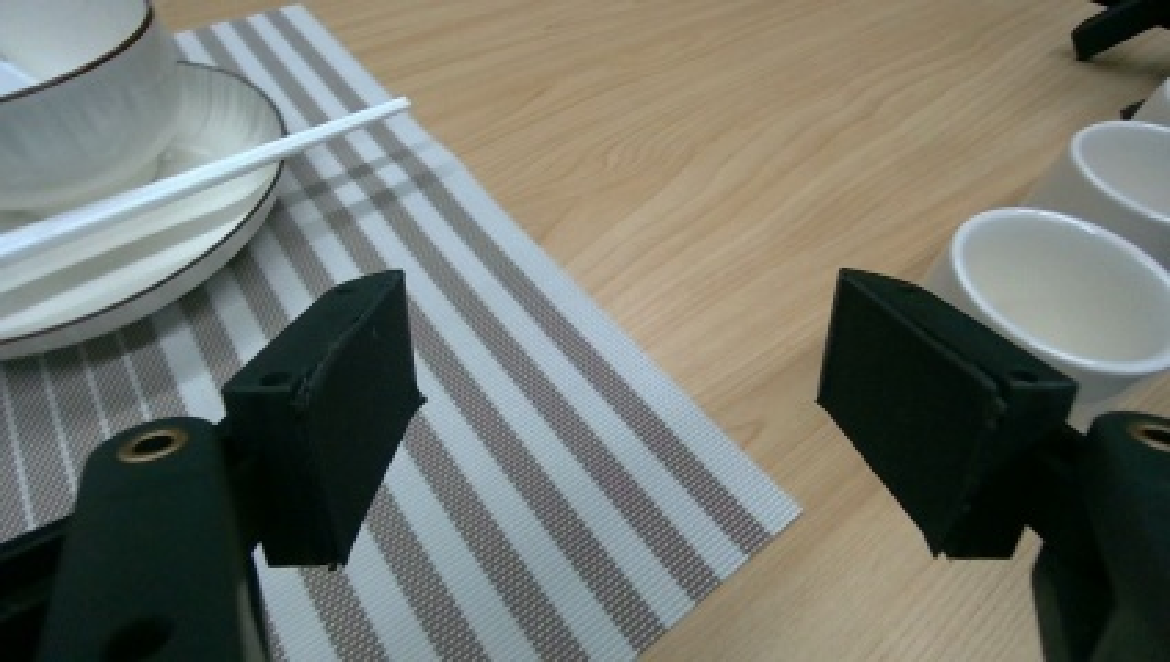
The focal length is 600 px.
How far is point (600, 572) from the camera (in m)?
0.184
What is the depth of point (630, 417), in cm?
21.7
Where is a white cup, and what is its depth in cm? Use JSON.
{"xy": [1038, 271], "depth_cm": 19.7}
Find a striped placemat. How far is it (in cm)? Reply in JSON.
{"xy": [575, 506], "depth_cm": 19.7}
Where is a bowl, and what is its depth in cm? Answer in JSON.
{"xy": [92, 92], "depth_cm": 21.3}
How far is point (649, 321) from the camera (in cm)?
24.6
